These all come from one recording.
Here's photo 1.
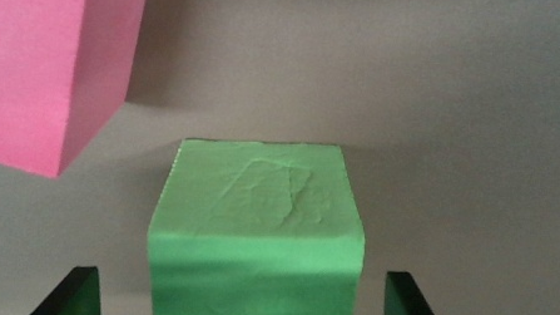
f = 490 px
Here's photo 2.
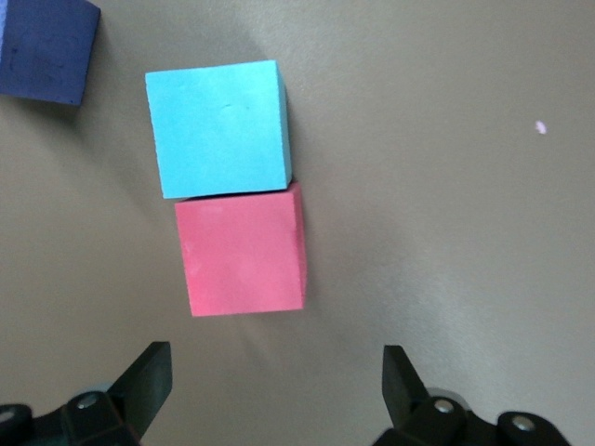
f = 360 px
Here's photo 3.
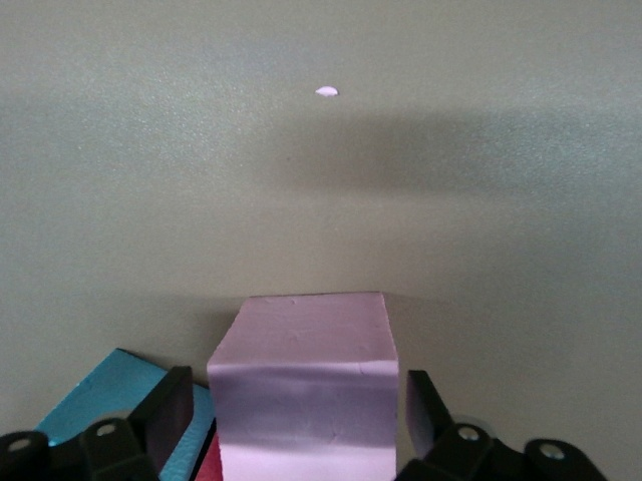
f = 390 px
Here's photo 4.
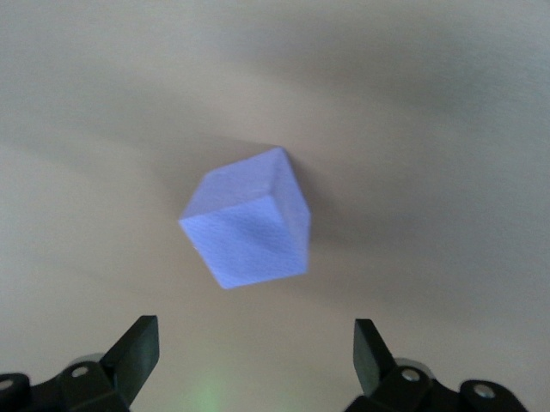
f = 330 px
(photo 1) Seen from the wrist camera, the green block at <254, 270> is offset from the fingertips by 0.5 cm right.
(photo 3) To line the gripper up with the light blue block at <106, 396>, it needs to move 8.2 cm left.
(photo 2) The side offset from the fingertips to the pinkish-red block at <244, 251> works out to 1.8 cm left.
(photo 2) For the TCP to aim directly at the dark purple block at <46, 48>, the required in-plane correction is 12.1 cm left and 15.2 cm up.
